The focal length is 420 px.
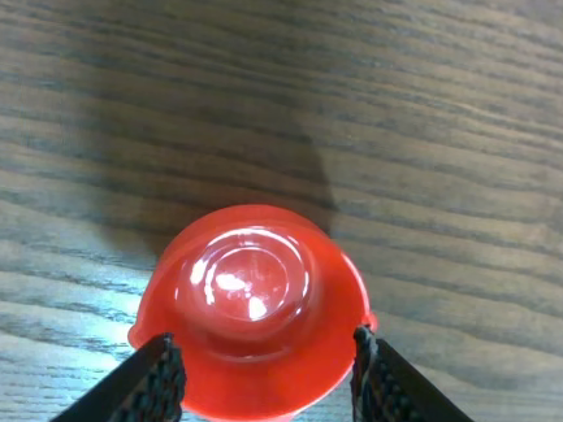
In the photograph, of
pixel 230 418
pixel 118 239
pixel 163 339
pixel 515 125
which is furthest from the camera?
pixel 515 125

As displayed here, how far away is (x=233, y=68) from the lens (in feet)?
0.44

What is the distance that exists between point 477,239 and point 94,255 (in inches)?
5.38

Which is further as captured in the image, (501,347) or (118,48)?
(501,347)

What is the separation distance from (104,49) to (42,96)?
0.91 inches

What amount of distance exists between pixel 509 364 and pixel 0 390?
0.621 ft

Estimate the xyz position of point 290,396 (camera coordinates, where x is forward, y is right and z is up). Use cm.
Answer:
(11.9, 0.3, -5.3)

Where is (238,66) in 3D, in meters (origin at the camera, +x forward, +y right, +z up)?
(0.133, -0.014, 0.046)

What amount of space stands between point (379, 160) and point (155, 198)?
0.08 metres

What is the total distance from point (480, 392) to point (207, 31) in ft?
0.56

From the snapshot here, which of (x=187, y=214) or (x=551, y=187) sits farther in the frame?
(x=551, y=187)

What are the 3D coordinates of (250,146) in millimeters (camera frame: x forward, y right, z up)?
(138, -10, 21)

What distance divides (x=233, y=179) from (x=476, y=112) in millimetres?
90

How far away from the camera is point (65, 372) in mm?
138

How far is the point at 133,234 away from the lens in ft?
0.44

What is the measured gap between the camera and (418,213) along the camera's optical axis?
0.15 metres

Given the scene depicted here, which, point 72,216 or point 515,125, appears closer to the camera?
point 72,216

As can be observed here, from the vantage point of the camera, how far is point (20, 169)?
12.6 cm

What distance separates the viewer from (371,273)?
0.15 metres

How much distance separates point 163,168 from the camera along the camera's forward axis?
134 millimetres

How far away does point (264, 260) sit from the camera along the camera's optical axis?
0.13m

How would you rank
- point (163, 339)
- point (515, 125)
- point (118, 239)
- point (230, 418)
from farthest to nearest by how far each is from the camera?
point (515, 125)
point (118, 239)
point (230, 418)
point (163, 339)

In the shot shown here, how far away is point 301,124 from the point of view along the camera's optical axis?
140mm
